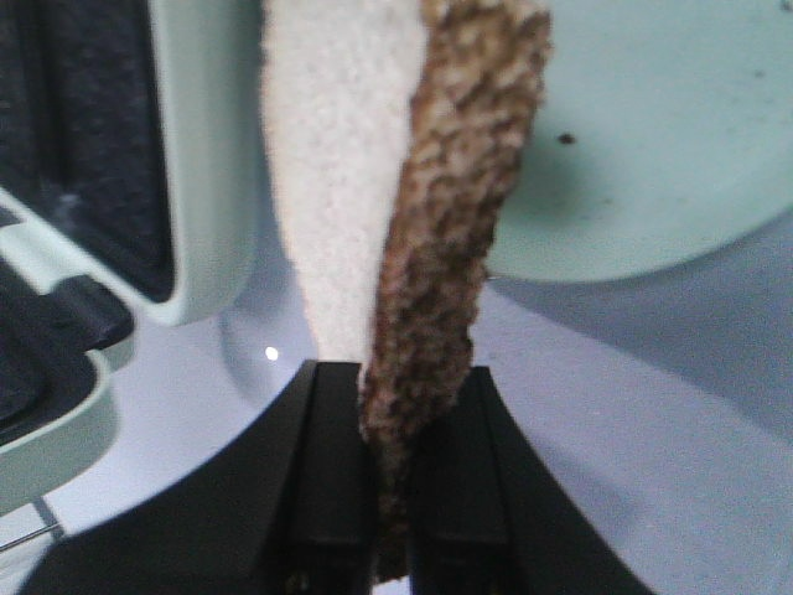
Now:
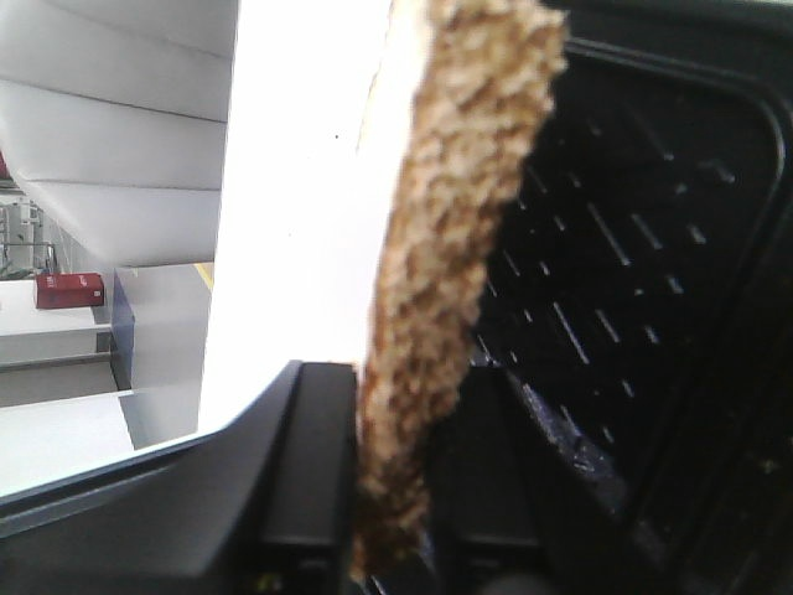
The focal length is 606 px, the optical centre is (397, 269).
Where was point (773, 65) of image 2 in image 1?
out of view
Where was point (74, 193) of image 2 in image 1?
out of view
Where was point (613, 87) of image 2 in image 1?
out of view
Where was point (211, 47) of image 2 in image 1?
out of view
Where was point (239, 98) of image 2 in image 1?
out of view
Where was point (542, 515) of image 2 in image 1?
on the gripper
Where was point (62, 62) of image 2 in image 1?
out of view
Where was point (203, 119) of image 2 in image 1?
out of view
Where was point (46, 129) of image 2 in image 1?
out of view
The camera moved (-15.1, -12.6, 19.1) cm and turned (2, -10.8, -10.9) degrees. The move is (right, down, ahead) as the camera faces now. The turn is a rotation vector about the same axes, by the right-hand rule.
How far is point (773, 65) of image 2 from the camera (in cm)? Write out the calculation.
In image 1: out of view, so can't triangulate
Depth ~ 10.9 cm
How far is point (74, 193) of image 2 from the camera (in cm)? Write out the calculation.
In image 1: out of view, so can't triangulate
Depth ~ 99.6 cm
